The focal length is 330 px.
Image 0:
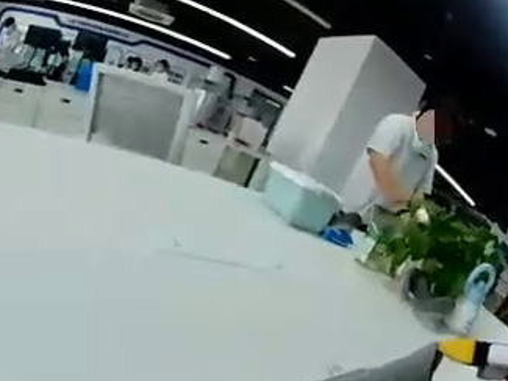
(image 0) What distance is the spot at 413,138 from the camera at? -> 1660mm.
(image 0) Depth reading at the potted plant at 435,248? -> 779mm.
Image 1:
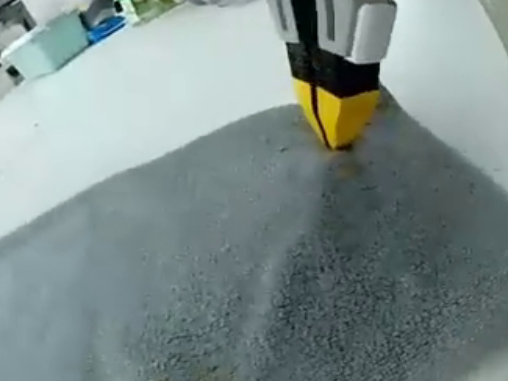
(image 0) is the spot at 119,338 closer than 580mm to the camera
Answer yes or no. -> Yes.
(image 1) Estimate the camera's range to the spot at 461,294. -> 116mm.
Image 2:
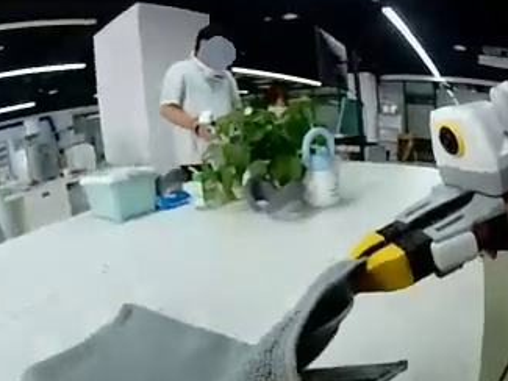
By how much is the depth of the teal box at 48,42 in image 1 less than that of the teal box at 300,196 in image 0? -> 282mm.
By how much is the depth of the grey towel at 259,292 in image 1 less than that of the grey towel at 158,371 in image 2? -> 136mm.
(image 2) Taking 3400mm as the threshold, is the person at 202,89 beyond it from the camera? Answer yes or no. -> No.
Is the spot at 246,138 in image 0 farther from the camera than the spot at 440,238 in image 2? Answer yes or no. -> Yes.
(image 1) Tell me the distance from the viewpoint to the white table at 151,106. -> 323mm.
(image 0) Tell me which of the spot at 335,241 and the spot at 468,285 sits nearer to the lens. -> The spot at 468,285.
